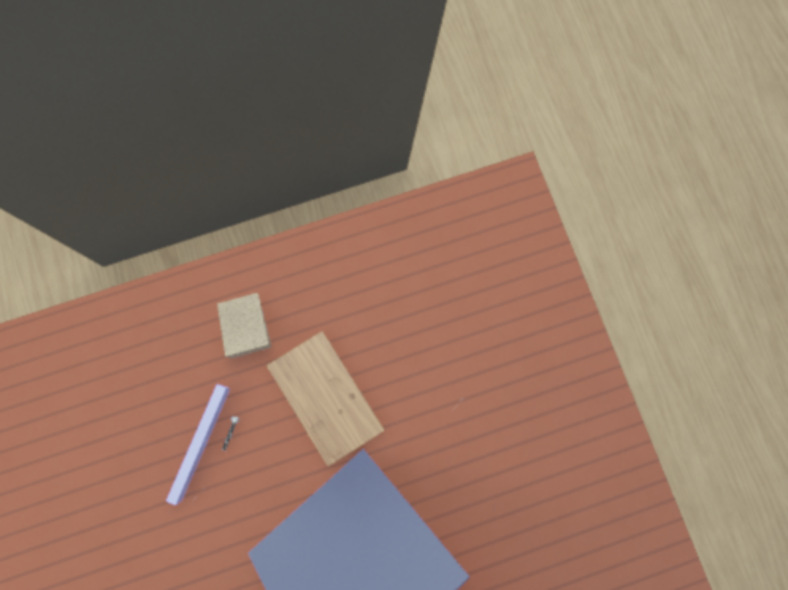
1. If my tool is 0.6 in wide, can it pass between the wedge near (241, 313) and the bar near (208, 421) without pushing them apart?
Yep
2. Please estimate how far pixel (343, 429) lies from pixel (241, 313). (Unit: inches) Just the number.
7.2
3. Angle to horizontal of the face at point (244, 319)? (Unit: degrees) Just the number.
22
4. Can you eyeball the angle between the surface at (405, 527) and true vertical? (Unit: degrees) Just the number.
53
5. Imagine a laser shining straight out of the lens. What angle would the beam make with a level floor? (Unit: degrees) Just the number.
76
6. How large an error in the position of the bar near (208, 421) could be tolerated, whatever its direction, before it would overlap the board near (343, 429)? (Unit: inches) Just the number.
2.0
